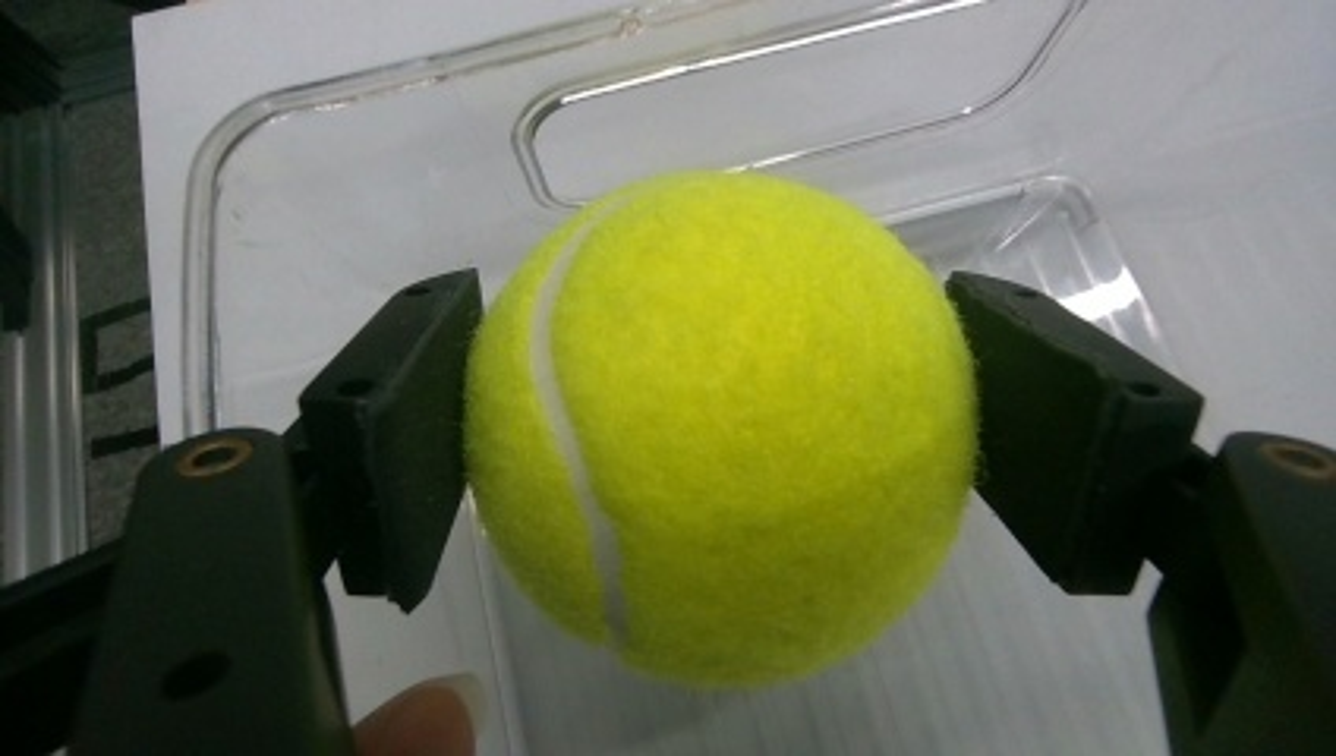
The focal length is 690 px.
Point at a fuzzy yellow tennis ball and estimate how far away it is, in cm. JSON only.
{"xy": [719, 417], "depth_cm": 7.9}
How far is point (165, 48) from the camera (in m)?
0.188
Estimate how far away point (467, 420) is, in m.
0.096
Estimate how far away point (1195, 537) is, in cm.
7.3
